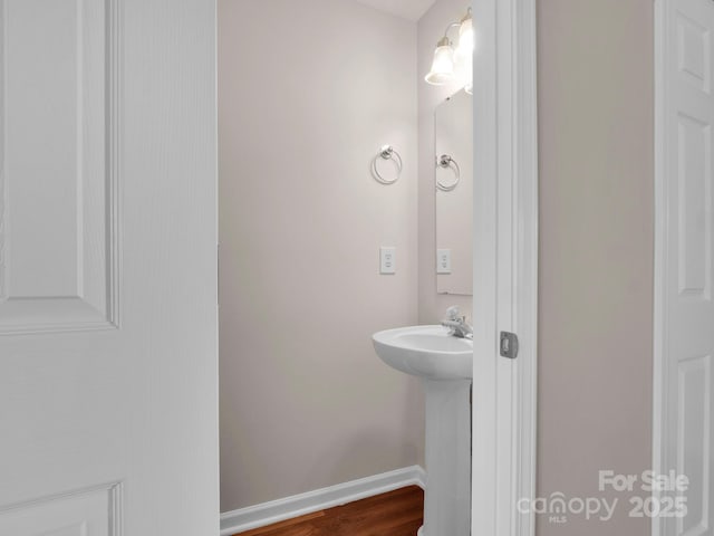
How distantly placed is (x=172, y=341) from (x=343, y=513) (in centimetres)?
166

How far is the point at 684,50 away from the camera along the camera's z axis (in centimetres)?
69

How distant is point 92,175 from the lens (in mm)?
449

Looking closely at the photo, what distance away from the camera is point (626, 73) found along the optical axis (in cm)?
72

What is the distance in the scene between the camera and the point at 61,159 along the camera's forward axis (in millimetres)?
433

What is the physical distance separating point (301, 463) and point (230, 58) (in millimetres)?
1869

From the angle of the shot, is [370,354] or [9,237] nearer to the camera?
[9,237]

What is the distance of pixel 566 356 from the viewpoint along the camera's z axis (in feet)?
2.67

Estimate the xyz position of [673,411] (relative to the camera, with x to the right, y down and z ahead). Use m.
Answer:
(0.56, 0.26, 0.67)

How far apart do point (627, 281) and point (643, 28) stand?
0.47 metres

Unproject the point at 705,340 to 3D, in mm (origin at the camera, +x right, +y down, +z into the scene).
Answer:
(679, 140, 731)

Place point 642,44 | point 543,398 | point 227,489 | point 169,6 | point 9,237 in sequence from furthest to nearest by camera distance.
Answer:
point 227,489 > point 543,398 > point 642,44 > point 169,6 > point 9,237

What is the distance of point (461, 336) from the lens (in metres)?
1.58

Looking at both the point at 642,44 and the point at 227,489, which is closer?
the point at 642,44

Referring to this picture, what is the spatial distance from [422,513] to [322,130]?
1876 mm

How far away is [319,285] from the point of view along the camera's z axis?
183cm

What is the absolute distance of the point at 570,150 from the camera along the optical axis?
2.66 feet

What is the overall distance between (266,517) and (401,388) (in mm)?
869

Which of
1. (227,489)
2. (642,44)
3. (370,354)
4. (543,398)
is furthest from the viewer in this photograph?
(370,354)

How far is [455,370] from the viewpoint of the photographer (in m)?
1.24

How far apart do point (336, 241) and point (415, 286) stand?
529mm

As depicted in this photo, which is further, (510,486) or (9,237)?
(510,486)

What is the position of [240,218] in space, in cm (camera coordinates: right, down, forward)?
(-52, -22, 167)
